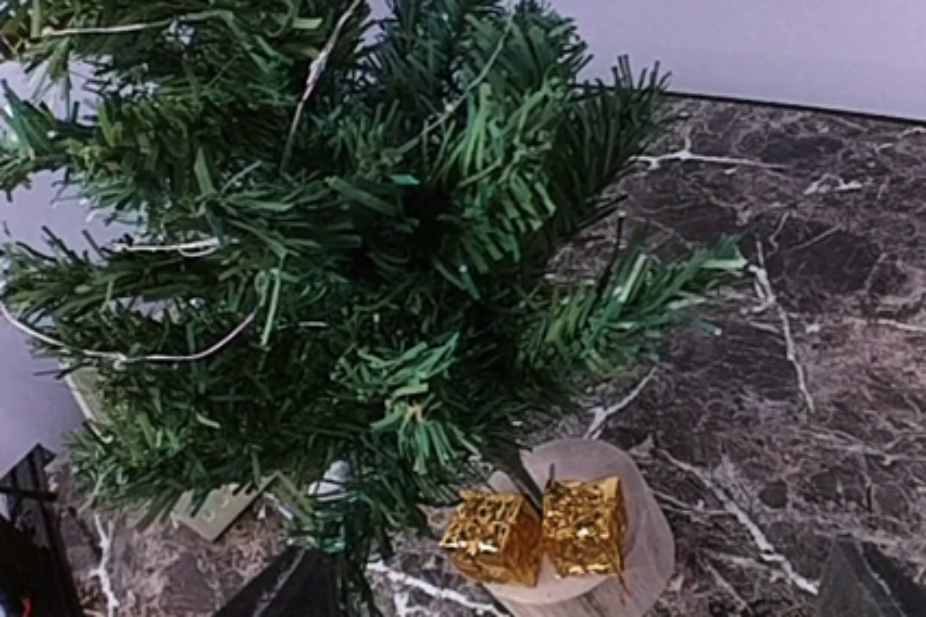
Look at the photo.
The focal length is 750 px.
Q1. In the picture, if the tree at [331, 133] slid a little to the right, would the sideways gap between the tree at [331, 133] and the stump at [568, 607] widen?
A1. no

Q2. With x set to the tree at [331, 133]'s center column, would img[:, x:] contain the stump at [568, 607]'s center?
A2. yes

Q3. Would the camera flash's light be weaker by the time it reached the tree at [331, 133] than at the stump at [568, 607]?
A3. no

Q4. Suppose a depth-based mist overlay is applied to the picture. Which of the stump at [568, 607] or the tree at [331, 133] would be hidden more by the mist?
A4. the stump

